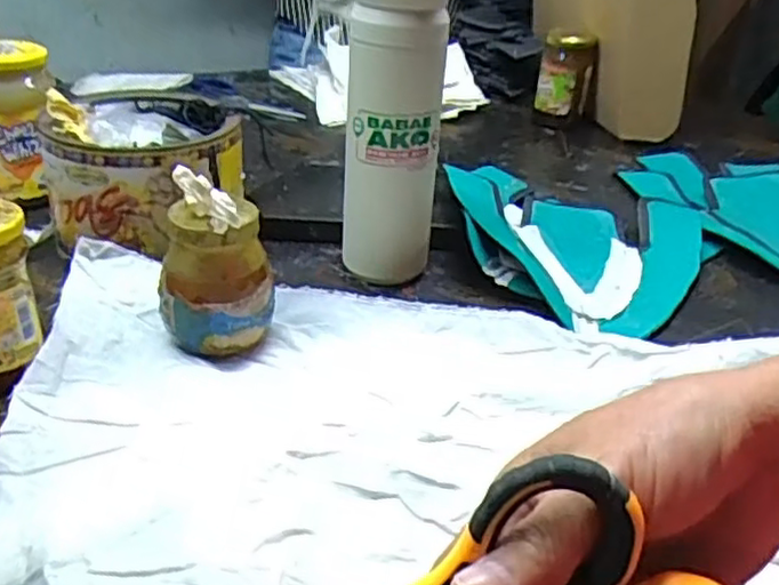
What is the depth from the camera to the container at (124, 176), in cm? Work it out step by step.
Edges: (42, 176), (244, 176)
True size across the view ≈ 16.4 cm
Size in the image = 244 - 42 = 202 px
Focal length ≈ 770 px
Depth = focal length · true size / size in the image = 770 · 16.4 / 202 = 62.5 cm
